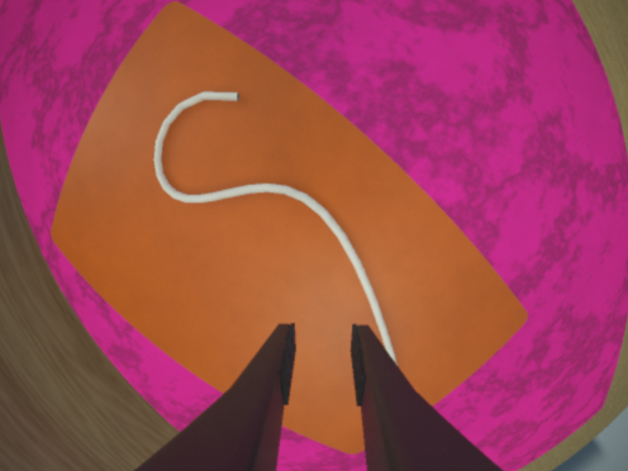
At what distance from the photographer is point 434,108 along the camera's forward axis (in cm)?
13.7

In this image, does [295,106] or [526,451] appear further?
[526,451]

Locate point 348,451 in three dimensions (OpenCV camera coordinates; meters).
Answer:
(0.032, 0.216, 0.216)

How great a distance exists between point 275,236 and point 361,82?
0.100 metres

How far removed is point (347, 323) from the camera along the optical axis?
0.174 m

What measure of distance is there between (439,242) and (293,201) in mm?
92

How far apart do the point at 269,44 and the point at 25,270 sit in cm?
58.0

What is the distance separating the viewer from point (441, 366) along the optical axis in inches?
7.22

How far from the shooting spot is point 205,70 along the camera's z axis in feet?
0.442

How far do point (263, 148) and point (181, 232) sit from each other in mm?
73

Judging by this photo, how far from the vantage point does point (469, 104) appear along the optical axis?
0.135m

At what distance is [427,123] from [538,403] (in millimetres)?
333

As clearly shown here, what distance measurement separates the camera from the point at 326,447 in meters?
0.215

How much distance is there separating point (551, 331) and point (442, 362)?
0.118 m

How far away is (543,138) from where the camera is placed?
13.6 centimetres

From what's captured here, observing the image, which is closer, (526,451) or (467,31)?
(467,31)

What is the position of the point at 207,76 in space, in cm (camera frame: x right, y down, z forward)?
(-6.4, -9.3, 13.6)

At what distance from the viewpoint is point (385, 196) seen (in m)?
0.152

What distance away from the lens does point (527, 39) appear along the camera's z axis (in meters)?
0.117

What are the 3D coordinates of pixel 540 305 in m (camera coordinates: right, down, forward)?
(0.185, 0.058, 0.169)
